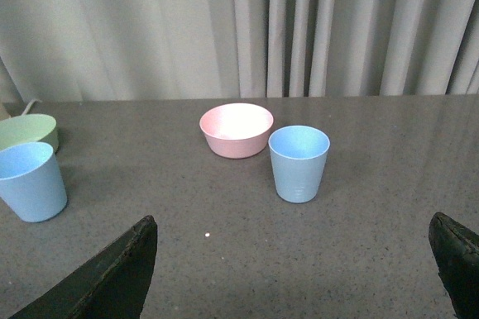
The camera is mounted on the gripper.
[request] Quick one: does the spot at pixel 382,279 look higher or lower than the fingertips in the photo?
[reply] Lower.
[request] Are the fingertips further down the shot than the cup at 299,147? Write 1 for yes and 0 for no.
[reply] 1.
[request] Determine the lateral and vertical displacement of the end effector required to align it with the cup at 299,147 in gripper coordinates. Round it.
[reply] 4 cm right and 16 cm down.
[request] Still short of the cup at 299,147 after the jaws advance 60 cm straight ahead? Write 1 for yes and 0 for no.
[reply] 0
